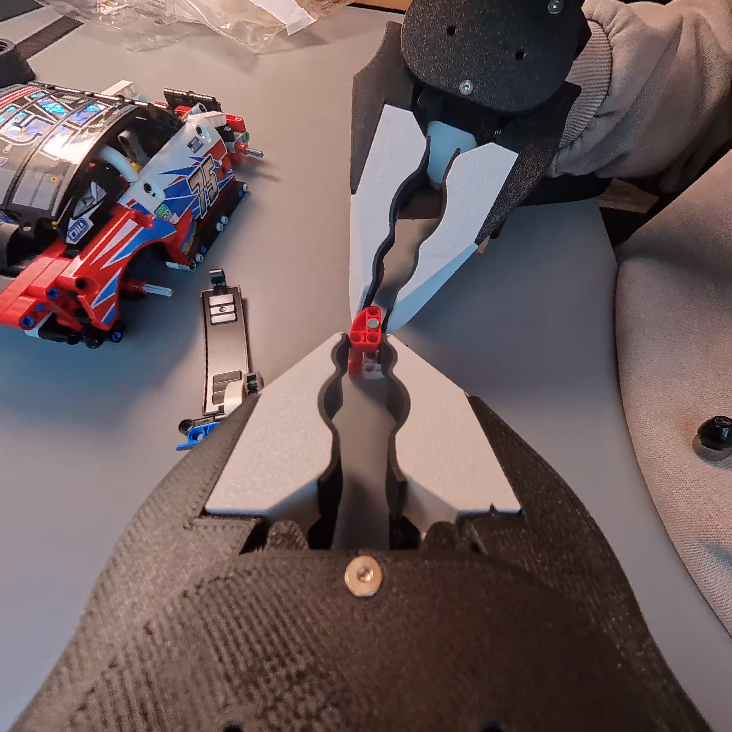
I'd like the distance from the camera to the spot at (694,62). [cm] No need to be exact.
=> ~21 cm
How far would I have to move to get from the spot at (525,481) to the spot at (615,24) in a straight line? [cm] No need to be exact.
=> ~30 cm
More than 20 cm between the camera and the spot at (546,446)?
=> nope
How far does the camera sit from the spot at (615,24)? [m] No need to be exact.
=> ~0.19 m
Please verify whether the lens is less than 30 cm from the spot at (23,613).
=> yep
